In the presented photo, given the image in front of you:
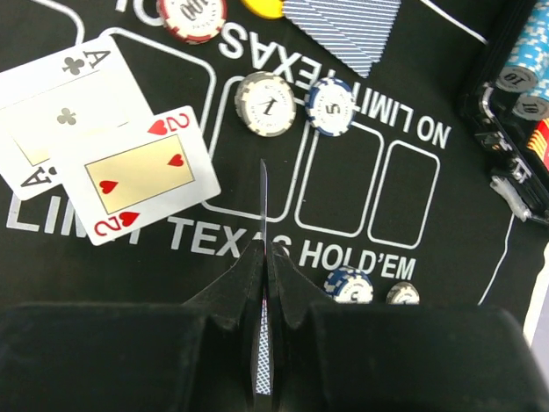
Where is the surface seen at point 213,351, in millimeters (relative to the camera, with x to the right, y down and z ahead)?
(-8, 19, 45)

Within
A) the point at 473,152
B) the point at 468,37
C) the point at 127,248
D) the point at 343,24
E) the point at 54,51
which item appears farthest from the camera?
the point at 473,152

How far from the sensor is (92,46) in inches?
7.58

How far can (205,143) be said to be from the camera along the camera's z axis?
0.759ft

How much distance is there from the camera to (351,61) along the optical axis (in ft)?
0.89

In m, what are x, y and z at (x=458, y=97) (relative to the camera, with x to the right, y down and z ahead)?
(0.174, -0.102, 0.324)

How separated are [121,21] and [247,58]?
0.262 ft

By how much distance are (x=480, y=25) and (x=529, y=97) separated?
8.5 centimetres

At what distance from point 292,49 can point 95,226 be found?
0.18 m

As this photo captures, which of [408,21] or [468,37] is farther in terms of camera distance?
[468,37]

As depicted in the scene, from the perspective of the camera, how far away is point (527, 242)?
44.0 centimetres

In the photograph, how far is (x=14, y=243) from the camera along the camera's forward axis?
190mm

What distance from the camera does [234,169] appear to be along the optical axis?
0.24 m

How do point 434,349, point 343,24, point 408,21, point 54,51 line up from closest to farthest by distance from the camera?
point 434,349 → point 54,51 → point 343,24 → point 408,21

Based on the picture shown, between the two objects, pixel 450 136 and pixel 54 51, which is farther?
pixel 450 136

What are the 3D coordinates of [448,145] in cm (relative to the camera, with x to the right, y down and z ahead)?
(17.3, -6.0, 34.2)

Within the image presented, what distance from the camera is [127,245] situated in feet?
0.72

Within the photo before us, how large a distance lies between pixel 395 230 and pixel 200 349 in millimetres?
314

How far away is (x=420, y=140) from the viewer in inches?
12.72

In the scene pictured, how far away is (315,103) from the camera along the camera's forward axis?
247 mm

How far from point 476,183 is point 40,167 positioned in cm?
39.4

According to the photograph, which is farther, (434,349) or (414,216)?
(414,216)

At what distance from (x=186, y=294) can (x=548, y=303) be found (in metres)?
0.53
